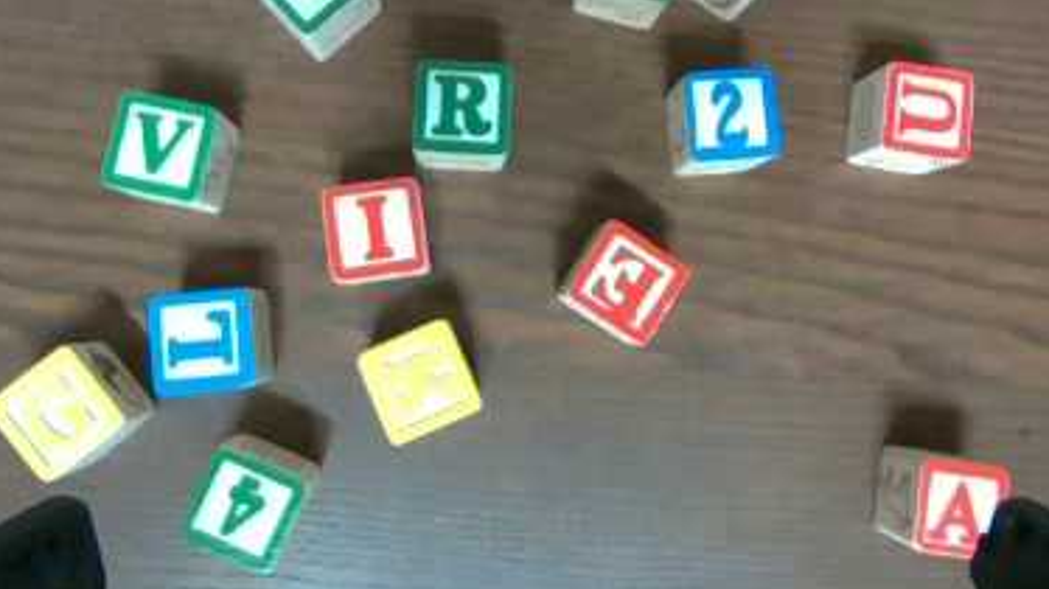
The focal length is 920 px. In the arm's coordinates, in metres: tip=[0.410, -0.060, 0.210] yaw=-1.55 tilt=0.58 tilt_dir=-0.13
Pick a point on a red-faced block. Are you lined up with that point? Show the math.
Red-faced block: pixel (626, 281)
Going straight down, the gripper lands at: (466, 413)
Offset right in the image ≈ 0.049 m
Offset up in the image ≈ 0.041 m
Image right, in the arm's axes = (cos(yaw), sin(yaw)) = (cos(-1.55), sin(-1.55)) = (0.021, -1.000)
Image up, in the arm's axes = (-sin(yaw), cos(yaw)) = (1.000, 0.021)
Move = offset right × image right + offset up × image up = 0.049 × (0.021, -1.000) + 0.041 × (1.000, 0.021) = (0.042, -0.048) m
New position = tip + move = (0.410, -0.060) + (0.042, -0.048) = (0.452, -0.108) m
Length of the move = √(0.042² + (-0.048)²) = 0.064 m
Lined up (within 0.02 m)? 0.064 ≥ 0.02, so no
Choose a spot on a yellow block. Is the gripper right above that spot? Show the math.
Yellow block: pixel (416, 368)
Going straight down, the gripper lands at: (466, 413)
Offset right in the image ≈ -0.016 m
Offset up in the image ≈ 0.013 m
Image right, in the arm's axes = (cos(yaw), sin(yaw)) = (cos(-1.55), sin(-1.55)) = (0.021, -1.000)
Image up, in the arm's axes = (-sin(yaw), cos(yaw)) = (1.000, 0.021)
Move = offset right × image right + offset up × image up = -0.016 × (0.021, -1.000) + 0.013 × (1.000, 0.021) = (0.013, 0.016) m
New position = tip + move = (0.410, -0.060) + (0.013, 0.016) = (0.423, -0.044) m
Length of the move = √(0.013² + 0.016²) = 0.021 m
Lined up (within 0.02 m)? 0.021 ≥ 0.02, so no
